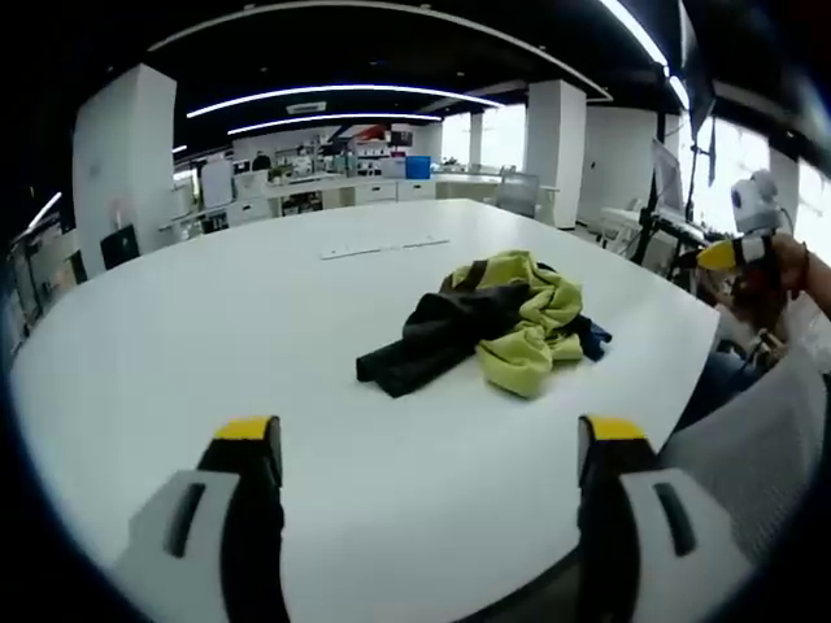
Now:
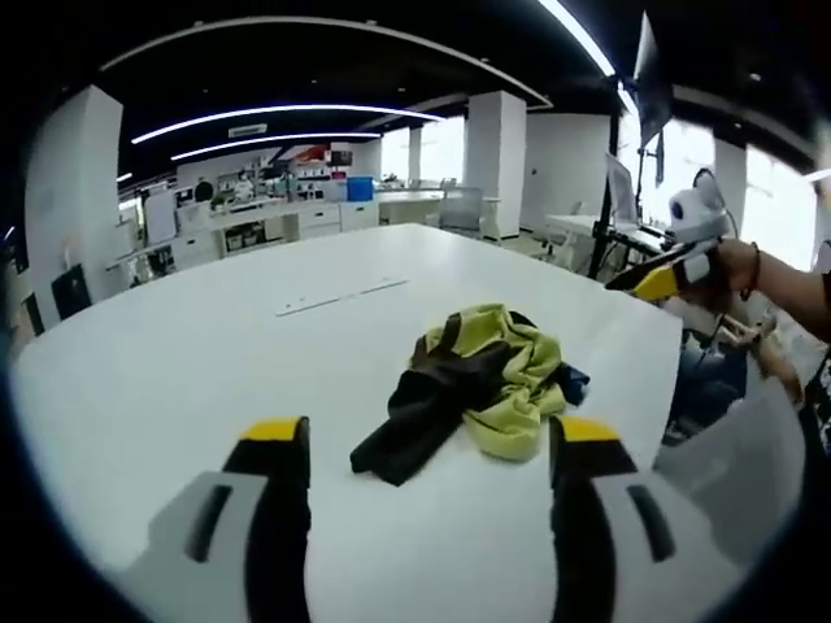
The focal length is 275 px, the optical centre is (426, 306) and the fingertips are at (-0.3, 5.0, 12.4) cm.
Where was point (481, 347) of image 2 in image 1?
[502, 284]
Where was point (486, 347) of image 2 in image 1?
[507, 284]
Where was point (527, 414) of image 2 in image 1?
[538, 349]
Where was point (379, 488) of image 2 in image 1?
[379, 399]
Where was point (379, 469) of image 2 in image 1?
[383, 379]
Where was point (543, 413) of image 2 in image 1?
[557, 358]
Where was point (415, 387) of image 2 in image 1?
[433, 308]
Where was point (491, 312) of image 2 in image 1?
[517, 257]
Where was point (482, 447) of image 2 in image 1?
[489, 377]
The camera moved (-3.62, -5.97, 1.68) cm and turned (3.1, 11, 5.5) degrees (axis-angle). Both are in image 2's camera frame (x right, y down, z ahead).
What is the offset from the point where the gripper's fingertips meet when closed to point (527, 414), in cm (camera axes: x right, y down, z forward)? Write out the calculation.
Match in image 1: (538, 349)
Lens distortion: too large to triangulate
Depth ≈ 24.4 cm
Right of the camera ≈ 10.0 cm
Down from the camera ≈ 10.7 cm
Offset = (right, down, depth) − fingertips = (10.0, 10.7, 24.4) − (-0.3, 5.0, 12.4) = (10.3, 5.7, 12.0) cm
Between the fingers? no
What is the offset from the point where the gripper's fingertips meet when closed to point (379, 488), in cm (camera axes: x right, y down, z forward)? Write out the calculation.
Match in image 1: (379, 399)
Lens distortion: too large to triangulate
Depth ≈ 19.8 cm
Right of the camera ≈ -4.1 cm
Down from the camera ≈ 15.8 cm
Offset = (right, down, depth) − fingertips = (-4.1, 15.8, 19.8) − (-0.3, 5.0, 12.4) = (-3.8, 10.8, 7.4) cm
Between the fingers? no
